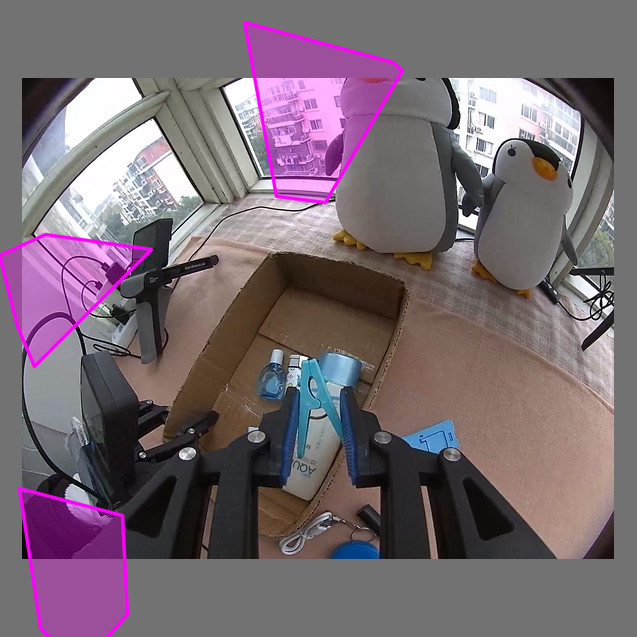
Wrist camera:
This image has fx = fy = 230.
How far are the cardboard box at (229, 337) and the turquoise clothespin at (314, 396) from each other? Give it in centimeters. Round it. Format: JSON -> {"estimate_cm": 16}
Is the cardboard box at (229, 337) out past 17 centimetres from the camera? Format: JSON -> {"estimate": true}
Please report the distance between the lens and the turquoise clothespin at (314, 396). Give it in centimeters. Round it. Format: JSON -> {"estimate_cm": 12}
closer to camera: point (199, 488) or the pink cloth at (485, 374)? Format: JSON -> {"estimate": "point (199, 488)"}
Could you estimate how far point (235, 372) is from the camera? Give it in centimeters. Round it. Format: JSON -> {"estimate_cm": 27}
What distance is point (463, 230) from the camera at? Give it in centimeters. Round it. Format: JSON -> {"estimate_cm": 30}
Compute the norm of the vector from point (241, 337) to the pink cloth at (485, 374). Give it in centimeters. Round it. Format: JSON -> {"estimate_cm": 29}
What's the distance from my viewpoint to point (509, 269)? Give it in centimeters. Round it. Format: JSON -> {"estimate_cm": 22}
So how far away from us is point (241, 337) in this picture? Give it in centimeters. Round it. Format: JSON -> {"estimate_cm": 27}
